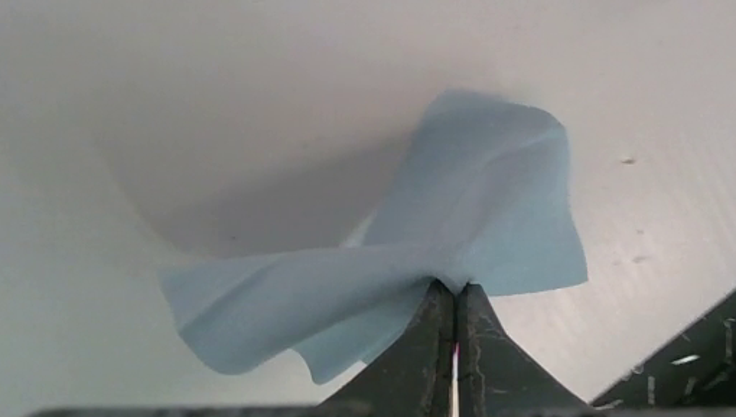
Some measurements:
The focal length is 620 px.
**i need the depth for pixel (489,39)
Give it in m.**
0.217

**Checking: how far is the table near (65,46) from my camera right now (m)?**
0.203

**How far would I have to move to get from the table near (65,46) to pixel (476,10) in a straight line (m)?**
0.130

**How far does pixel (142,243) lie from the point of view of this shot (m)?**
0.205

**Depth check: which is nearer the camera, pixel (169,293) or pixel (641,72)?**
pixel (169,293)

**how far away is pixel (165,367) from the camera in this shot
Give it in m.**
0.207

